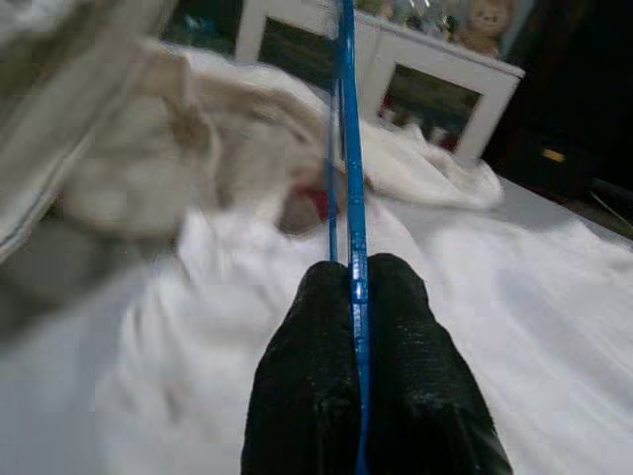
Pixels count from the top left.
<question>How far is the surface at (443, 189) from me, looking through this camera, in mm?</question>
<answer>461 millimeters.</answer>
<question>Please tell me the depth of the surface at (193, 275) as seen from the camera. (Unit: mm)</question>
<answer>170 millimeters.</answer>
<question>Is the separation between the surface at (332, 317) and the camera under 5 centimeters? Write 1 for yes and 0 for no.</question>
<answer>0</answer>
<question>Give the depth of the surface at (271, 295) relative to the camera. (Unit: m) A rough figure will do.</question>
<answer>0.17 meters.</answer>
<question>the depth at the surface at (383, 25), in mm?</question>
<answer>1078 millimeters.</answer>
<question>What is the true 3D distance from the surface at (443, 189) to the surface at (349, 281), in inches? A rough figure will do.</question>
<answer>16 inches.</answer>
